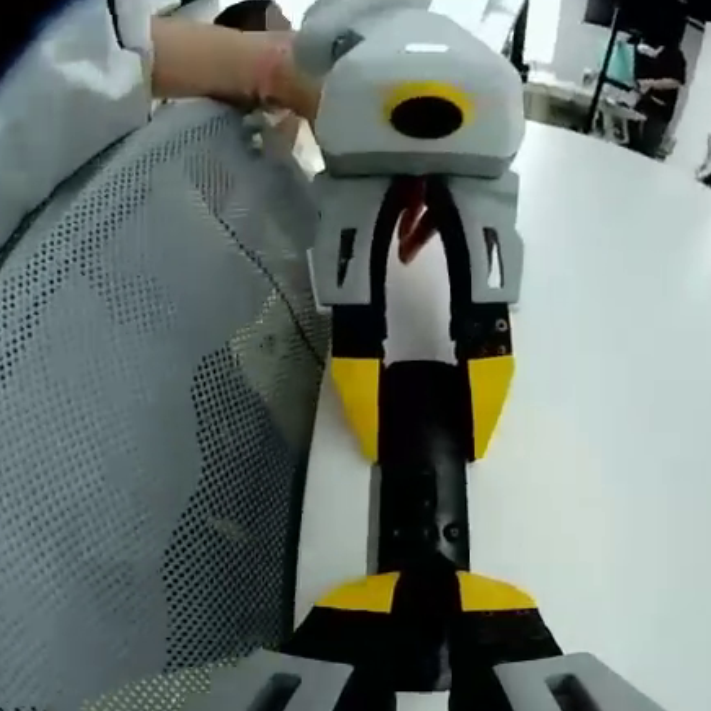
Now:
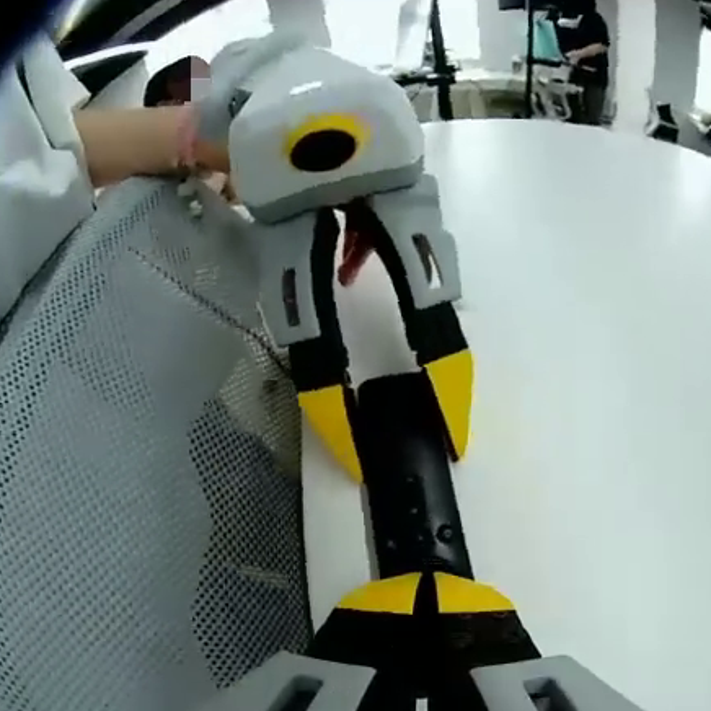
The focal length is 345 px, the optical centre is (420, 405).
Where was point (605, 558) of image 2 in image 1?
[593, 582]
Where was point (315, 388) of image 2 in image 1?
[351, 357]
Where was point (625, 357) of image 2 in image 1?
[645, 393]
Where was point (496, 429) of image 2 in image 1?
[514, 436]
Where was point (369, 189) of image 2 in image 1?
[454, 170]
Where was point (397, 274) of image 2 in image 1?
[456, 262]
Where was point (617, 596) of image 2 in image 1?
[597, 620]
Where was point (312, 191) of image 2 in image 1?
[400, 155]
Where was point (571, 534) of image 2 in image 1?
[567, 553]
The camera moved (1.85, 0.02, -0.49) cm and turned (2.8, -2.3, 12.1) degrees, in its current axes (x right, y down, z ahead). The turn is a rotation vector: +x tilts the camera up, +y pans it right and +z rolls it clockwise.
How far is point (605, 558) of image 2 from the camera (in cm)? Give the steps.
Same point in image 1: (593, 582)
Lens distortion: too large to triangulate
Estimated depth ≈ 12.8 cm
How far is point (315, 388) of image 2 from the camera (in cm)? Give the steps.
Same point in image 1: (351, 357)
Lens distortion: small
Corrected for the turn = (351, 357) rotated by (-2.8, 2.3, -12.1) degrees = (359, 388)
Shift in x = 359 - 315 = 44 px
Pixels from centre = 359 - 420 = -61 px
Depth = (focal length × move right - pixels from centre × move ahead) / shift = (345 × 1.85 - (-61) × (-0.49)) / 44 = (638.25 - 29.89) / 44 = 608.36 / 44 = 13.8 cm
